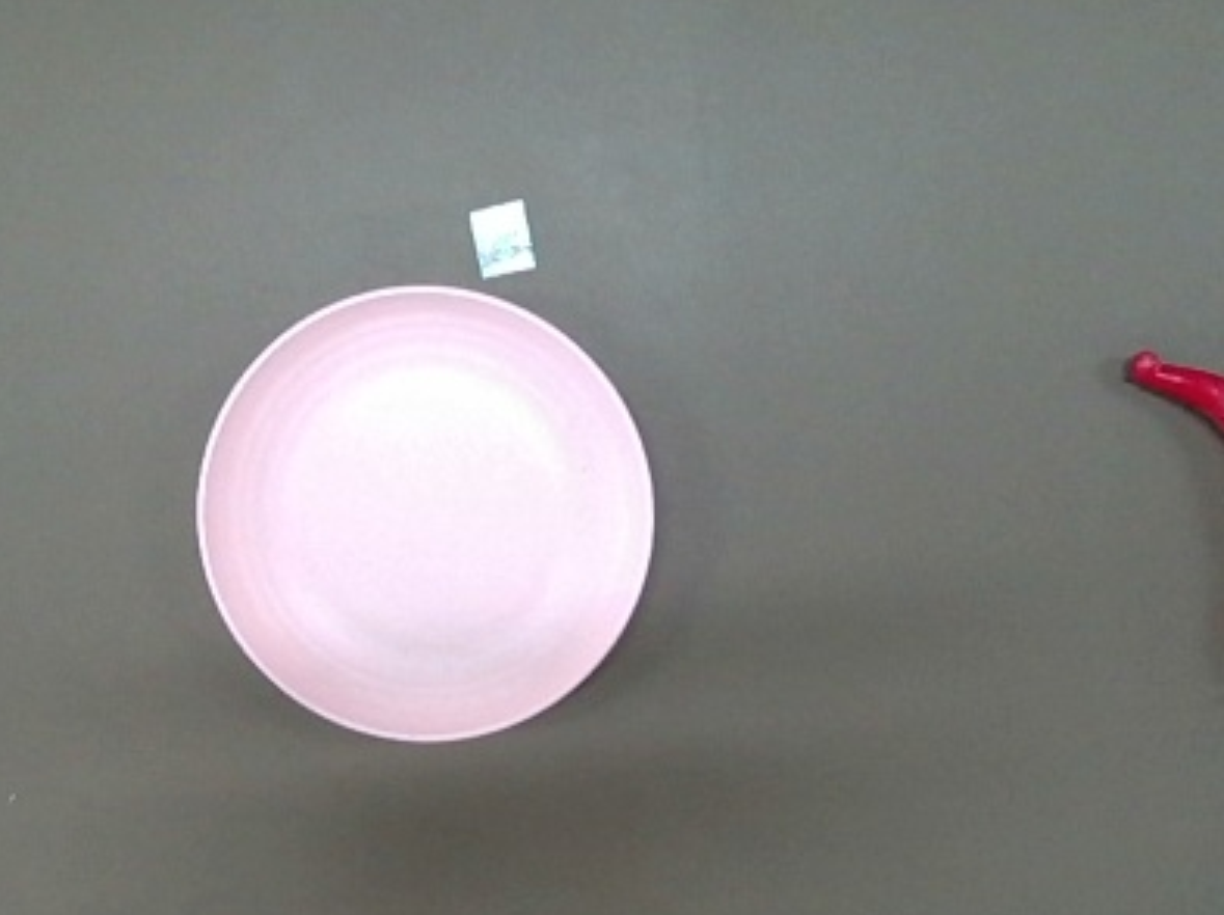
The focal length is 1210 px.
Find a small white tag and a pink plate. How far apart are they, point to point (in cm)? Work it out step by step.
Small white tag: at (502, 238), depth ≈ 53.0 cm
Pink plate: at (425, 483), depth ≈ 53.7 cm
Difference across the image ≈ 11.3 cm
Depth difference = 53.7 − 53.0 = 0.7 cm
Total distance = √(difference across the image² + depth difference²) = √(11.3² + 0.7²) = 11.3 cm
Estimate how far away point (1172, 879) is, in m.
0.54
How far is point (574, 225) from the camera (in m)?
0.53
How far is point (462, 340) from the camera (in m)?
0.53
